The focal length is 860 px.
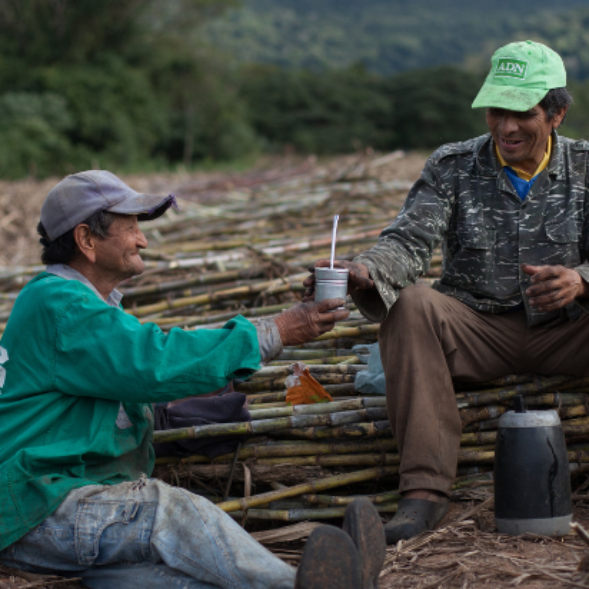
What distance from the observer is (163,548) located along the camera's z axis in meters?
2.39

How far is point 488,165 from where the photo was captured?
3.39m

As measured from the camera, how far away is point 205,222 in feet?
24.4

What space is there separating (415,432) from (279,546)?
630 millimetres

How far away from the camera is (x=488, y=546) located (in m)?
2.74

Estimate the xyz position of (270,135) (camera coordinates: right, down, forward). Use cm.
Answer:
(-144, -982, 5383)

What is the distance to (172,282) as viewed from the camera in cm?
488

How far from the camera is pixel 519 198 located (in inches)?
131

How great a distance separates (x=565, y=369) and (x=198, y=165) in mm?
38570

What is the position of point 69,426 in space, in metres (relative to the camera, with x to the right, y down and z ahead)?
(-0.67, 0.39, 2.55)

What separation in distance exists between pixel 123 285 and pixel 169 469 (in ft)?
6.61

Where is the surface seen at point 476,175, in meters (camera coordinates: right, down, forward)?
(0.72, -0.47, 3.39)

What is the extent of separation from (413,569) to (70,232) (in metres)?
1.50

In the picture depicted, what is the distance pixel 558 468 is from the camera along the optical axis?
8.94 ft

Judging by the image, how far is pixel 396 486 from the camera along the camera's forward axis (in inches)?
133

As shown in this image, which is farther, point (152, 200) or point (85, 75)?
point (85, 75)

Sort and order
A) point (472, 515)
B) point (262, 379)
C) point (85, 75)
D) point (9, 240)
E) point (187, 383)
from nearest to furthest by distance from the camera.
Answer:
1. point (187, 383)
2. point (472, 515)
3. point (262, 379)
4. point (9, 240)
5. point (85, 75)

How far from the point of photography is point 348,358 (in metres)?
3.67

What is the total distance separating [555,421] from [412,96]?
55.1 metres

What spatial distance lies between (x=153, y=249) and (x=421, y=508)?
3.76m

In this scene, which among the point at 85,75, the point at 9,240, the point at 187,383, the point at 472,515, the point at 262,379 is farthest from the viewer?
the point at 85,75

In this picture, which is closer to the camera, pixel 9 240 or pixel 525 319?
pixel 525 319

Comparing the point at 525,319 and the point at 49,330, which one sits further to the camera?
the point at 525,319
